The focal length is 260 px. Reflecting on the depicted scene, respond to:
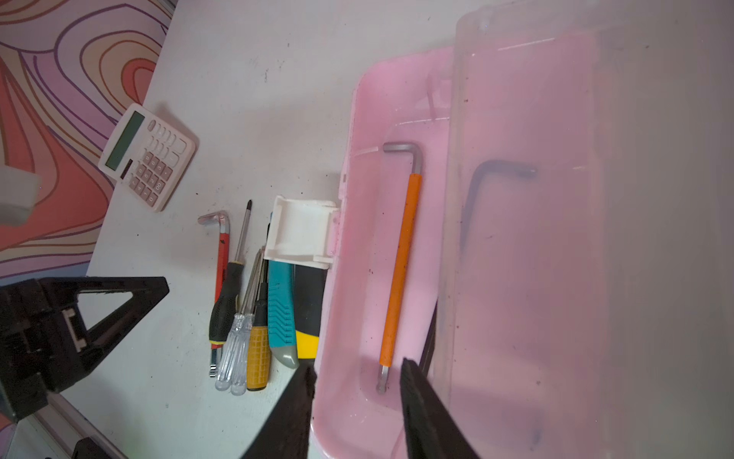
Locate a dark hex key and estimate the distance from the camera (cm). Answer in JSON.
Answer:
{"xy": [472, 193], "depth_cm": 22.3}

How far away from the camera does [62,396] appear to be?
398 millimetres

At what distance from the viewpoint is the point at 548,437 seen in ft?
0.563

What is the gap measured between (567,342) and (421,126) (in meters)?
0.203

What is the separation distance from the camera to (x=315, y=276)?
0.253m

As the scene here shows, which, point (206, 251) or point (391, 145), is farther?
point (206, 251)

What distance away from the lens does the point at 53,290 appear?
6.40 inches

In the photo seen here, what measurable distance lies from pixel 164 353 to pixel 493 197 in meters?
0.418

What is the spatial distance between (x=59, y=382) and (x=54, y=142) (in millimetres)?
493

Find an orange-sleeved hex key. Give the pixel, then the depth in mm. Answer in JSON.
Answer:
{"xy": [400, 270], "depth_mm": 227}

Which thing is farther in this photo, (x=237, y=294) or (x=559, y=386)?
(x=237, y=294)

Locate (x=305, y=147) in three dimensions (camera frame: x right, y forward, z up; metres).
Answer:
(-0.057, 0.313, 0.093)

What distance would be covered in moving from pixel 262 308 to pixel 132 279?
0.371 ft

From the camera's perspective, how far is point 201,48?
0.457 metres

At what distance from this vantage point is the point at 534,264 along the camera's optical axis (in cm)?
19.5

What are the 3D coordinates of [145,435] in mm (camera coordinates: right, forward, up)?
(-254, 316, -238)

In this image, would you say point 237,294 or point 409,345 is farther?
point 237,294

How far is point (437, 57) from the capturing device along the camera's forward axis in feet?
0.629

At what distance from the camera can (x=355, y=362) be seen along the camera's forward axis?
0.227m
